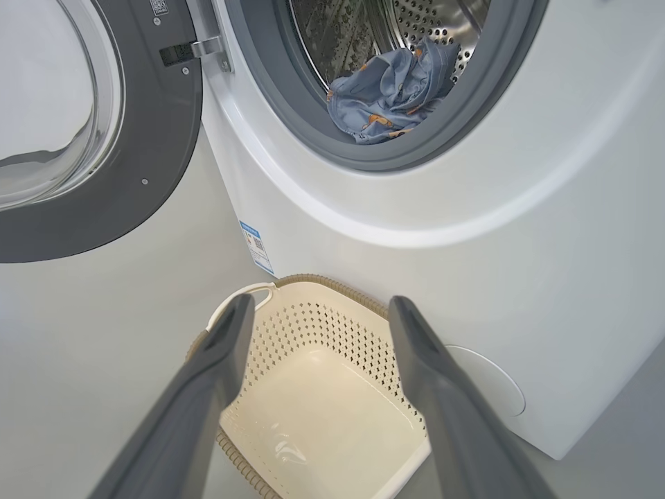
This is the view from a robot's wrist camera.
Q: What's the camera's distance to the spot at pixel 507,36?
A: Roughly 20.2 cm.
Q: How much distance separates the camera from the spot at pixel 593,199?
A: The spot at pixel 593,199 sits about 20.5 cm away.
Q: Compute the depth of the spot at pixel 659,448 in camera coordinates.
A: Approximately 36.0 cm.
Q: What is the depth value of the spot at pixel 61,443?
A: That's 44.8 cm.
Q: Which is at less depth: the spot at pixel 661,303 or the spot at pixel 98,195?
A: That would be the spot at pixel 661,303.
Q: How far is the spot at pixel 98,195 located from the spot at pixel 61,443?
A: Estimated: 36.2 cm.
